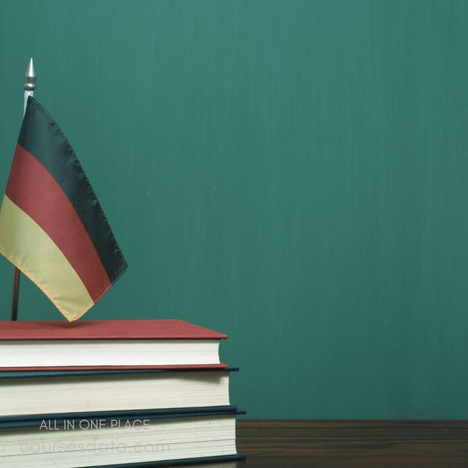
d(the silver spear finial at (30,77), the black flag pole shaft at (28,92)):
0.01 metres
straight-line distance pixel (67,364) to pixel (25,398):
0.03 metres
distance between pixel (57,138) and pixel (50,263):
0.08 metres
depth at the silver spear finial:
0.65 metres
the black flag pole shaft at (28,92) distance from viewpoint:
0.65 metres
